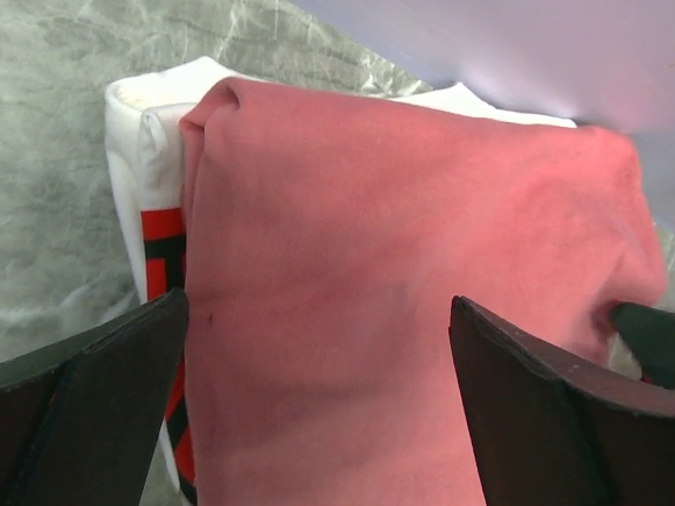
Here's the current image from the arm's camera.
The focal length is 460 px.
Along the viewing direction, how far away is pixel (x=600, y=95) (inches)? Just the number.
9.5
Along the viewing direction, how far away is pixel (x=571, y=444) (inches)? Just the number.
2.9
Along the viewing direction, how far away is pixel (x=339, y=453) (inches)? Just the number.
6.6
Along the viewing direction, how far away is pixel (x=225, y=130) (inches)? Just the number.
5.4
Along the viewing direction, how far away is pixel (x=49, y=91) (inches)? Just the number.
6.2
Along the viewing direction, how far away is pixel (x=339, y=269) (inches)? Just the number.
6.3
